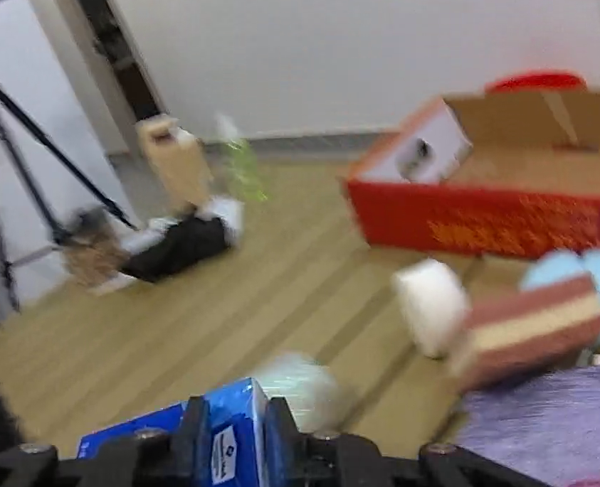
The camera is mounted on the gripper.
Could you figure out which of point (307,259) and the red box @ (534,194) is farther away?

point (307,259)

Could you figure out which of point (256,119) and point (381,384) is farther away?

point (256,119)

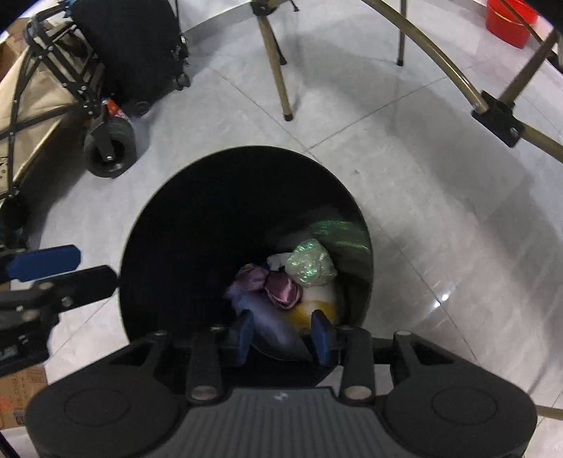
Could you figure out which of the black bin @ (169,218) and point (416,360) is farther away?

the black bin @ (169,218)

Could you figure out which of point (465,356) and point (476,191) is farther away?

point (476,191)

